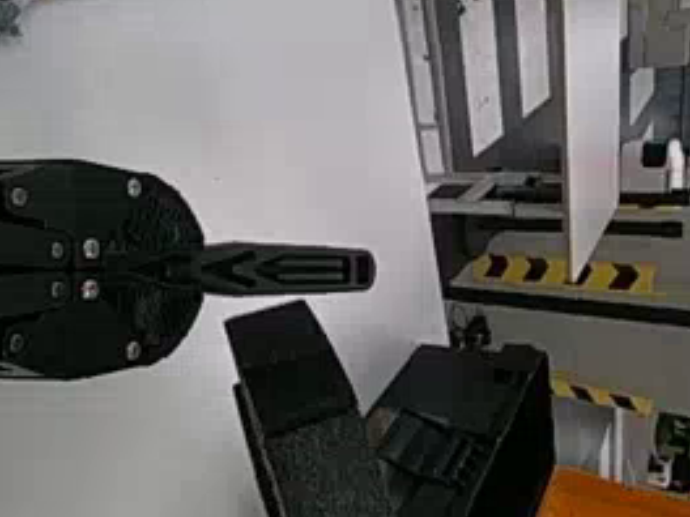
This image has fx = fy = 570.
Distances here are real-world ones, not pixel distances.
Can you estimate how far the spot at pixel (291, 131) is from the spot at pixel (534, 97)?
318.2 centimetres

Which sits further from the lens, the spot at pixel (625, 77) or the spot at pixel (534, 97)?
the spot at pixel (625, 77)

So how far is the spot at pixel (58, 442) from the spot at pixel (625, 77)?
642.4 centimetres

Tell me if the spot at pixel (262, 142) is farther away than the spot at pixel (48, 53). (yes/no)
yes

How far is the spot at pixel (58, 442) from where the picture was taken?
31.7 centimetres

